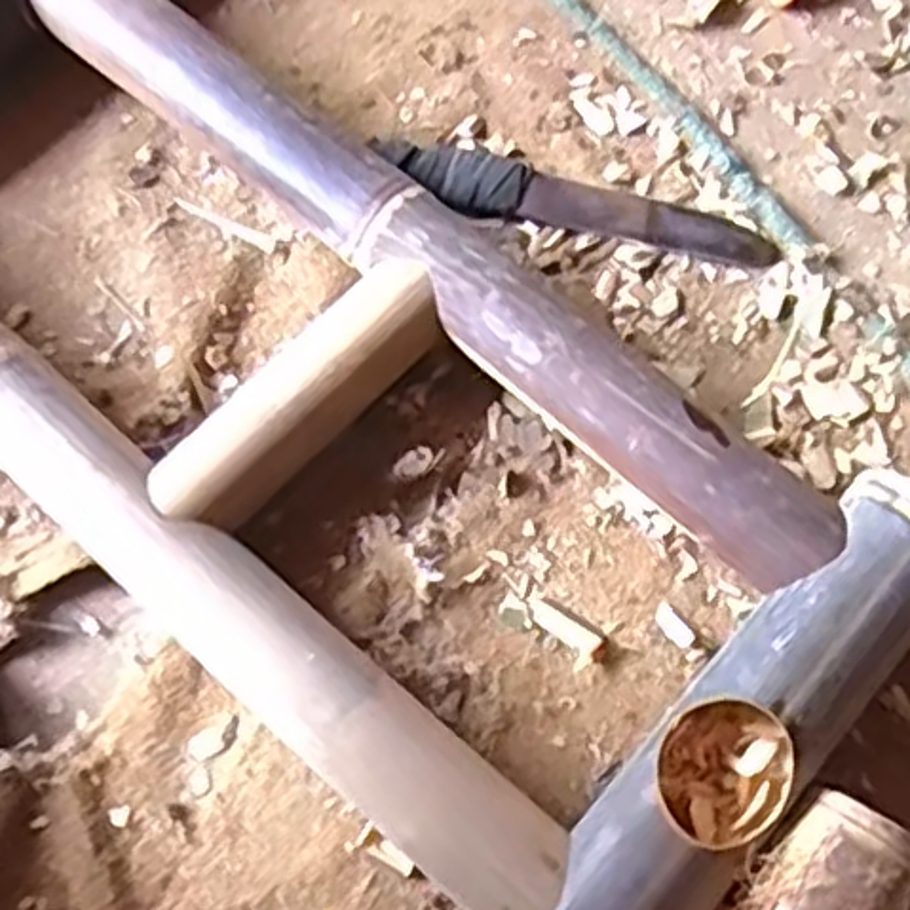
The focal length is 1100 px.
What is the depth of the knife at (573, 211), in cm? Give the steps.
Edges: (400, 169), (762, 237)
True size across the view ≈ 22.9 cm
Size in pixels = √((762 - 400)² + (237 - 169)²) = 368 px
Depth = focal length · true size / size in pixels = 1100 · 22.9 / 368 = 68.5 cm
